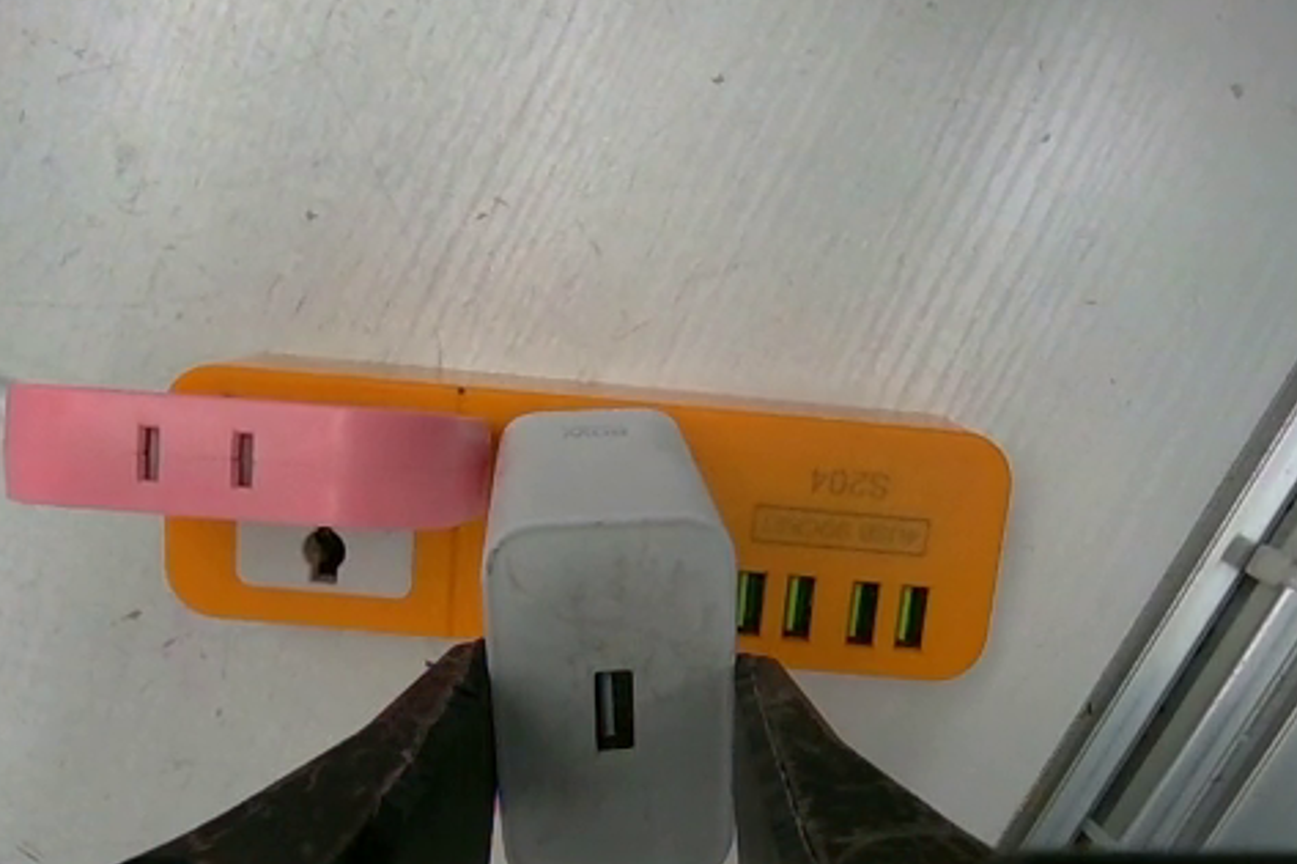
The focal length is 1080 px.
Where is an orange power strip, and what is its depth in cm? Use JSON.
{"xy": [878, 530], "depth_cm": 20.4}
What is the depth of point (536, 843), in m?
0.144
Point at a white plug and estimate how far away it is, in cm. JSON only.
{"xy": [604, 610], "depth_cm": 13.5}
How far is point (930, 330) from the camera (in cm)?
22.5
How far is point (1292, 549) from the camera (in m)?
0.239
